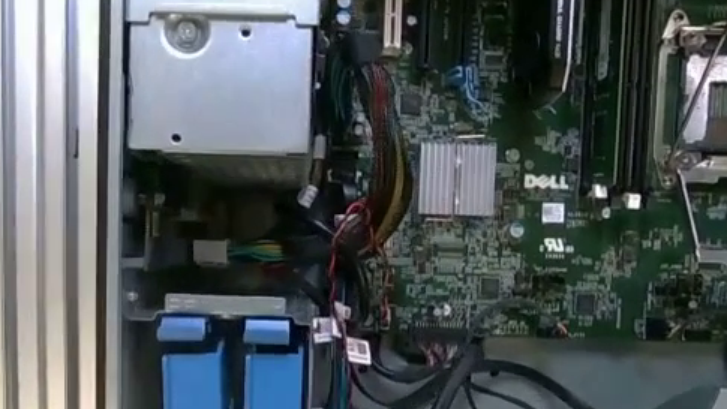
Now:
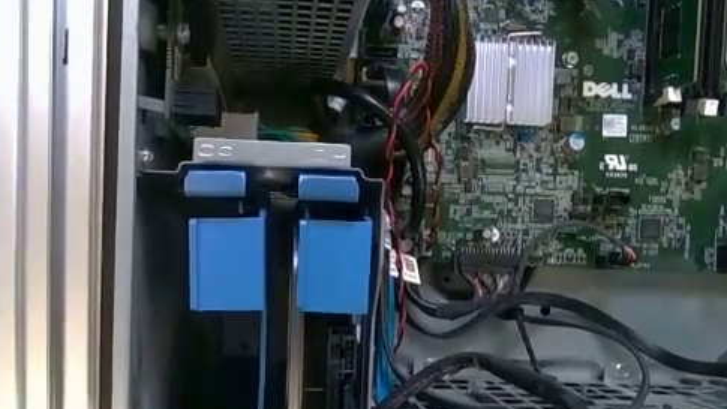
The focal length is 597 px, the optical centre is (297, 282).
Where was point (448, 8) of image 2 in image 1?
[387, 146]
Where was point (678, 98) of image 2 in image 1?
[604, 194]
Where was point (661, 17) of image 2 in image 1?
[592, 119]
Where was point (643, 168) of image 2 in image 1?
[579, 250]
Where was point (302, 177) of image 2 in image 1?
[248, 322]
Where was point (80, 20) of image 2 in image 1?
[87, 123]
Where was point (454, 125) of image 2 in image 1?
[408, 218]
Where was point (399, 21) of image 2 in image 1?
[359, 130]
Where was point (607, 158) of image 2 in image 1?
[547, 241]
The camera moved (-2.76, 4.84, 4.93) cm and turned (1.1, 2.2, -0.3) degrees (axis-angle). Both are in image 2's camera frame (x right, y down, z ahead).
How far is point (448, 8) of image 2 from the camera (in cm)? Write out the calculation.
Same point in image 1: (387, 146)
Lens distortion: small
With the camera's turn undone = (387, 146) rotated by (-1.1, -2.2, 0.3) degrees = (364, 159)
Disparity in y = 159 - 8 = 151 px
Pixels from centre = 159 - 282 = -123 px
Depth = (focal length * move down - pixels from centre * move ahead) / disparity = (597 * 4.84 - (-123) * 4.93) / 151 = (2889.48 - (-606.39)) / 151 = 3495.87 / 151 = 23.2 cm
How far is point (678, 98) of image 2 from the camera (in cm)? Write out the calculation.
Same point in image 1: (604, 194)
Lens distortion: small
With the camera's turn undone = (604, 194) rotated by (-1.1, -2.2, 0.3) degrees = (575, 209)
Disparity in y = 209 - 98 = 111 px
Pixels from centre = 209 - 282 = -73 px
Depth = (focal length * move down - pixels from centre * move ahead) / disparity = (597 * 4.84 - (-73) * 4.93) / 111 = (2889.48 - (-359.89)) / 111 = 3249.37 / 111 = 29.3 cm
